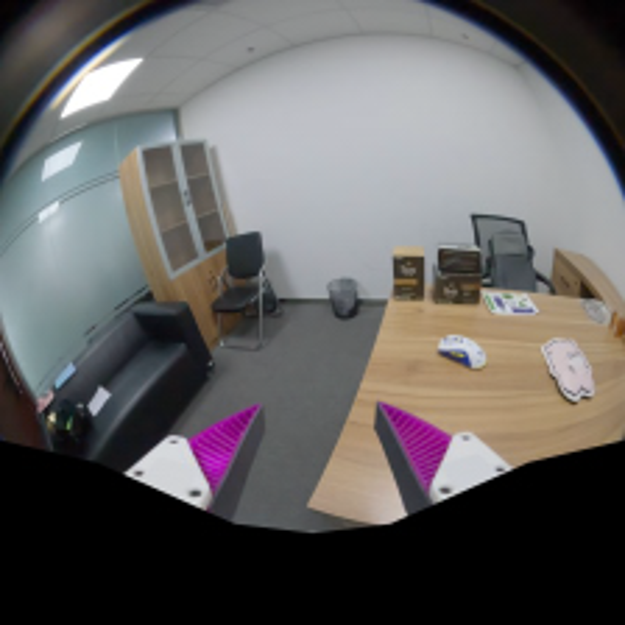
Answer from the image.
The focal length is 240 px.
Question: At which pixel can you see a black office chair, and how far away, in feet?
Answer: (506, 252), 3.4 feet

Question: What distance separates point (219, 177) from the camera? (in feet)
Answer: 6.7 feet

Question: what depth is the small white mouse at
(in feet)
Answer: 1.5 feet

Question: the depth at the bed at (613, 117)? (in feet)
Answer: not found

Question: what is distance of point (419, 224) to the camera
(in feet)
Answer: 5.5 feet

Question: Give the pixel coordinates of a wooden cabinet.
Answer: (179, 230)

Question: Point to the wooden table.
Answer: (414, 386)

